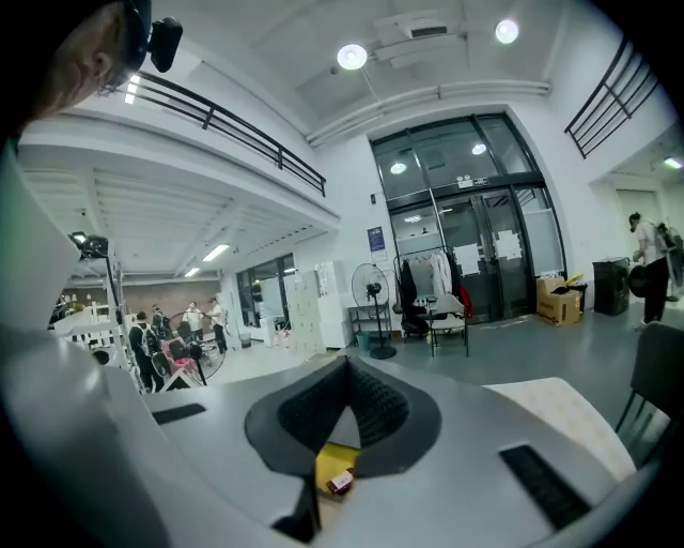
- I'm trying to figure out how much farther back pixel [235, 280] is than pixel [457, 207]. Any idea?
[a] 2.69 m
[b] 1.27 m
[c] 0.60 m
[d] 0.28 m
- a
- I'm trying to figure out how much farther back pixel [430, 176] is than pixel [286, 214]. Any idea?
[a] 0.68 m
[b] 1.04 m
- a
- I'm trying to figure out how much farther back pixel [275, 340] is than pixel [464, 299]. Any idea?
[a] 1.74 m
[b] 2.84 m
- a
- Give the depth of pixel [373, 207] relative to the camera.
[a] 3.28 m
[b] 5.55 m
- a
